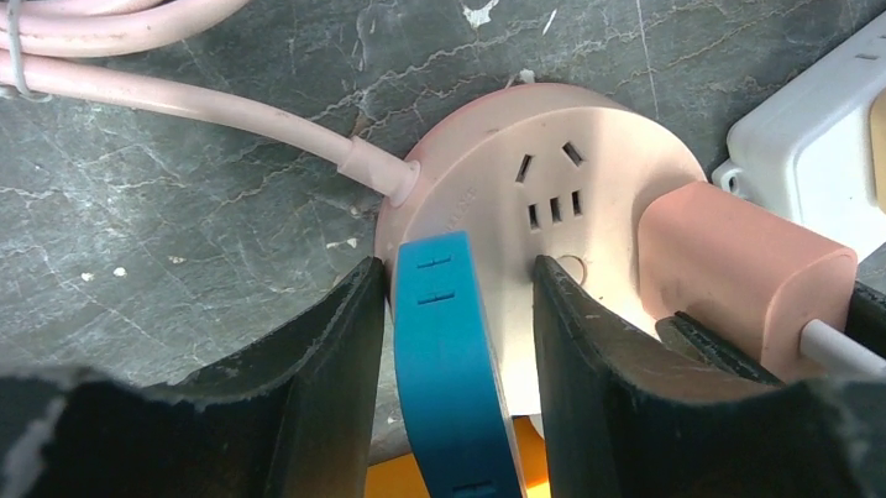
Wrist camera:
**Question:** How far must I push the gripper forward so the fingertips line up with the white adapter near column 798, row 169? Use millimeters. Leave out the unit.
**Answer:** 40

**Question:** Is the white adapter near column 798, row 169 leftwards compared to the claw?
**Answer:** Nope

